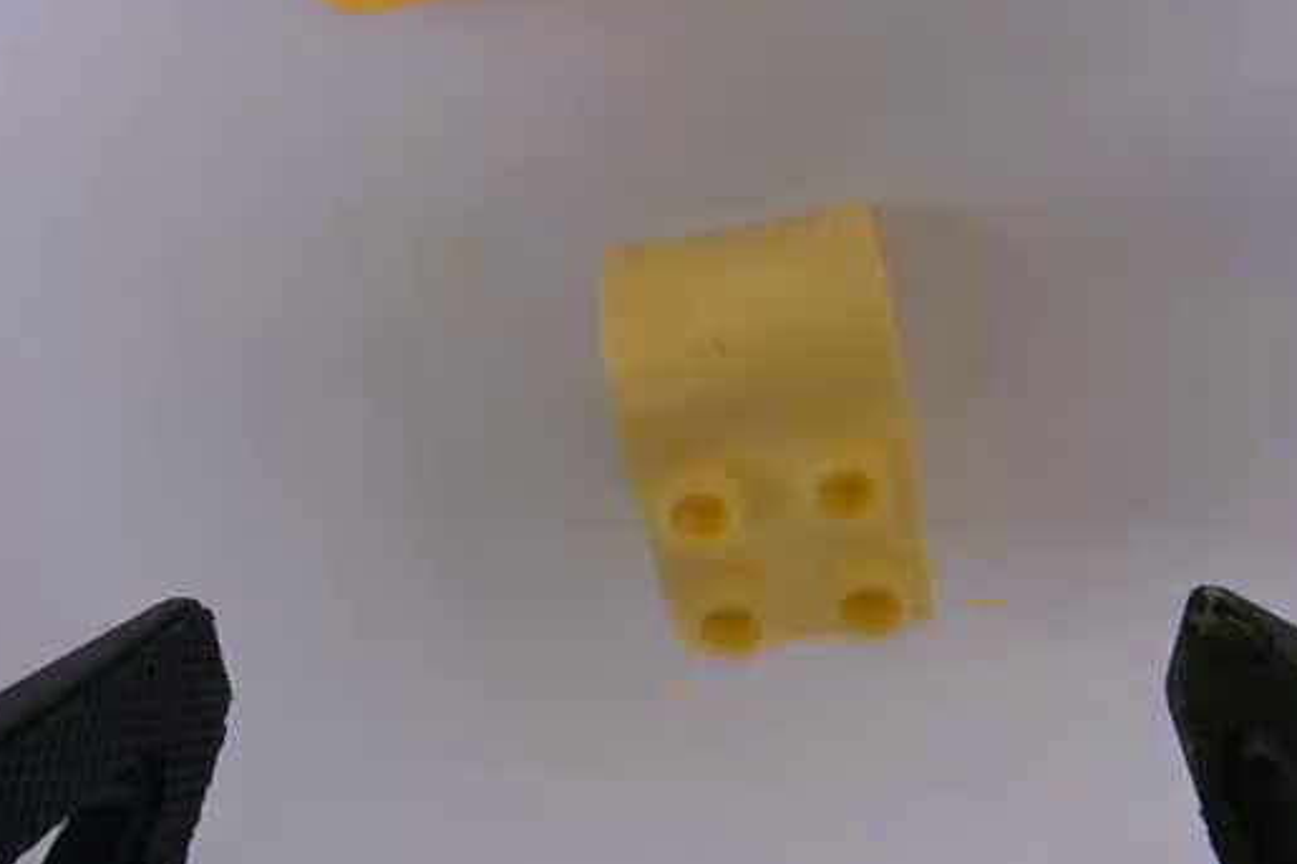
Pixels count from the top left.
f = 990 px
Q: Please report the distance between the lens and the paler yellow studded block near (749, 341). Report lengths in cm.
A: 10.6cm
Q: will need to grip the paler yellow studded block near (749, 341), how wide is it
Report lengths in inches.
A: 1.2in
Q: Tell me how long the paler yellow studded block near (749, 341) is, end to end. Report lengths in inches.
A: 1.9in
